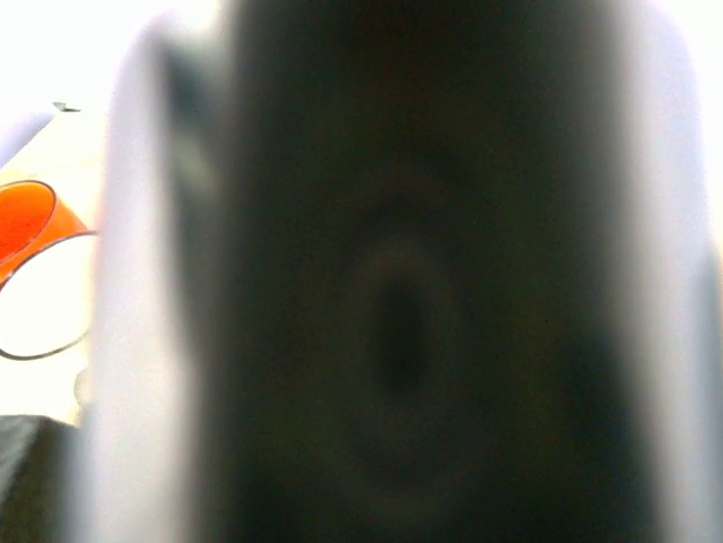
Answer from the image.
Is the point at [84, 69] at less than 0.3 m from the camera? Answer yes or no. No
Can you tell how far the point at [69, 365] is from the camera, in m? About 0.254 m
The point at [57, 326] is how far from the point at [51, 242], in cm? About 5.5 cm
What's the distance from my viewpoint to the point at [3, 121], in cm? About 59.9 cm
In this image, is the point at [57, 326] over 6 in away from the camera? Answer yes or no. Yes
